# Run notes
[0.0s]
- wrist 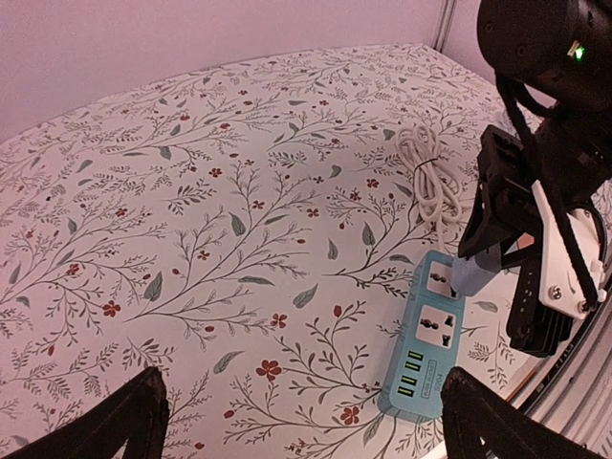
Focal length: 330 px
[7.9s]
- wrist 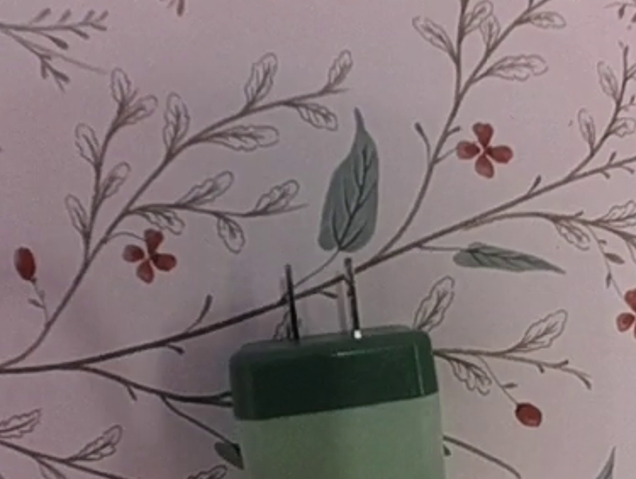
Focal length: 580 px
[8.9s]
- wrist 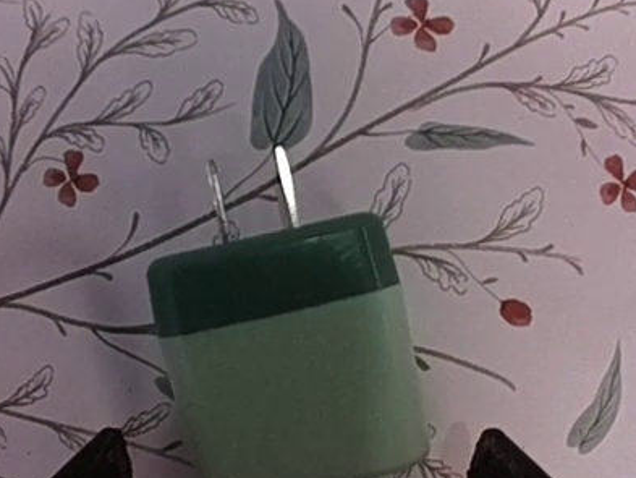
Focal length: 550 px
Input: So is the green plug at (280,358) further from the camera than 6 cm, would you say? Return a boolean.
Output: true
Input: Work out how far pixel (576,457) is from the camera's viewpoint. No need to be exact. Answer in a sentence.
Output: It's about 11 cm away.
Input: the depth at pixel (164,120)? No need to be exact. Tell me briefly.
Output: Close to 11 cm.
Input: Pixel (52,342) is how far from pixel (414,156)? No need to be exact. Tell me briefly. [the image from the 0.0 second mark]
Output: 50 cm or so.
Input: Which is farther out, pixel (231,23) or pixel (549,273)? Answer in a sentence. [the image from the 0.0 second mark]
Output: The more distant is pixel (231,23).
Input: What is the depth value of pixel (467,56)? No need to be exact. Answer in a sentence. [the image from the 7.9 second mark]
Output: I'd say 15 cm.
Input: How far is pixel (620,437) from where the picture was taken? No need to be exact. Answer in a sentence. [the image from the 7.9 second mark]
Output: I'd estimate 14 cm.
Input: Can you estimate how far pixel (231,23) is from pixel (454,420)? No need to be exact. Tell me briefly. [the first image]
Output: Somewhere around 68 cm.
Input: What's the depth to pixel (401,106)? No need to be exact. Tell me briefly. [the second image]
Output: 14 cm from the camera.
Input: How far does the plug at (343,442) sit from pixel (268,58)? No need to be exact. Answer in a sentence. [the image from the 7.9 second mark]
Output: It's about 9 cm.
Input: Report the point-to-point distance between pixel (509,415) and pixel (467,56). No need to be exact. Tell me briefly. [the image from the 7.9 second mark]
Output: Around 9 cm.
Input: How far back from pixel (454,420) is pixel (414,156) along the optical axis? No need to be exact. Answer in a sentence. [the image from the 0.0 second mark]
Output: Depth difference is 36 cm.
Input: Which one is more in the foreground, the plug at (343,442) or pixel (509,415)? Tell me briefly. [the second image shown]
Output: the plug at (343,442)
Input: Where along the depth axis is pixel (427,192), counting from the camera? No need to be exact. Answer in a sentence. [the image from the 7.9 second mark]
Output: It's 14 cm away.
